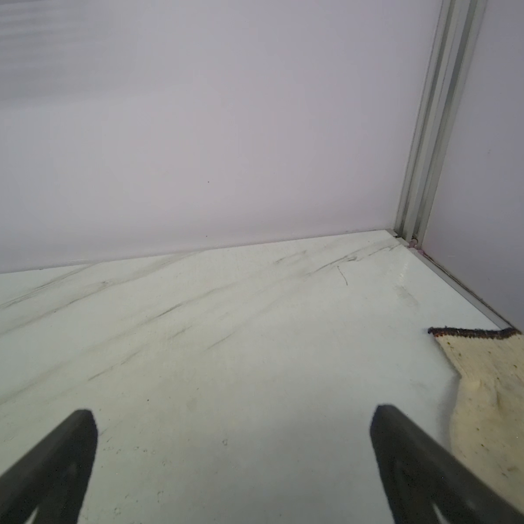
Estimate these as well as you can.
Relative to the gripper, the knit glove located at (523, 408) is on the right.
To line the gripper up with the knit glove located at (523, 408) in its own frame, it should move 200 mm right and 89 mm down.
